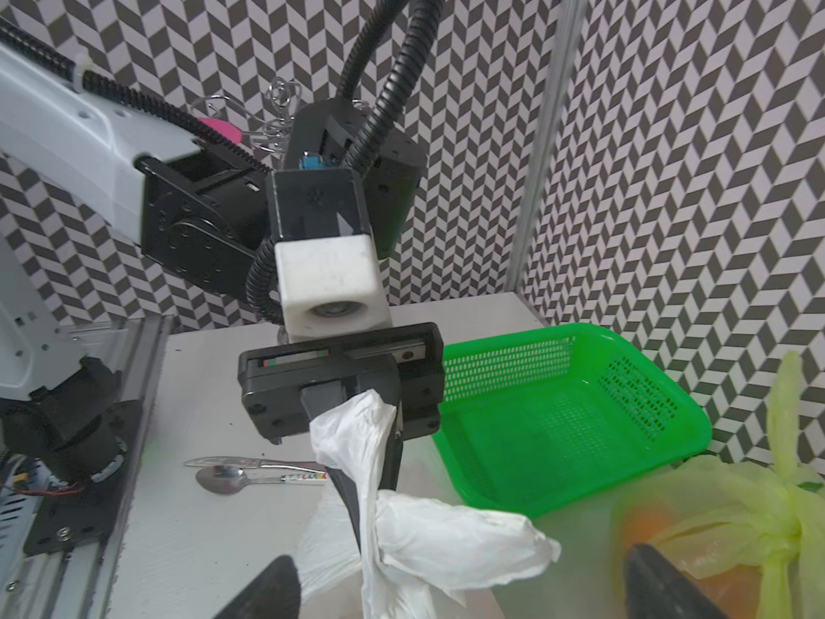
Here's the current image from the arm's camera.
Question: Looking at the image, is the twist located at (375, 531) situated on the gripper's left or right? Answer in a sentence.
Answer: Aligning the TCP with the twist located at (375, 531) requires a shift to the left.

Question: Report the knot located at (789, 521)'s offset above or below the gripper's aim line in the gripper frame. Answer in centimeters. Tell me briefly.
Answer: You'd move 16.1 centimeters down.

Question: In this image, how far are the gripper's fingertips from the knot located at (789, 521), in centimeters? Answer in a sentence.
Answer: The distance separating the knot located at (789, 521) from the fingertips is 35.9 centimeters.

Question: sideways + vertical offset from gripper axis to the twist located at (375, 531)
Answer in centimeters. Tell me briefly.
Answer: It's 2.4 centimeters left and 3.0 centimeters down.

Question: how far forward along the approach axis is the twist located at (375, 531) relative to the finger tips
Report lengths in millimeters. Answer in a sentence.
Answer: The twist located at (375, 531) lies ahead of the gripper tips, along the gripper axis, by 35 millimeters.

